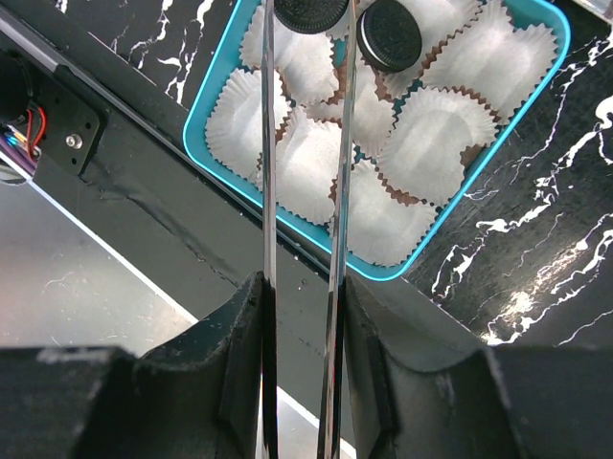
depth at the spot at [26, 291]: 0.430 meters
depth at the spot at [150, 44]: 0.318 meters
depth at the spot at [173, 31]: 0.309 meters
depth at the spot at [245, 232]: 0.333 meters
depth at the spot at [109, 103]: 0.343 meters
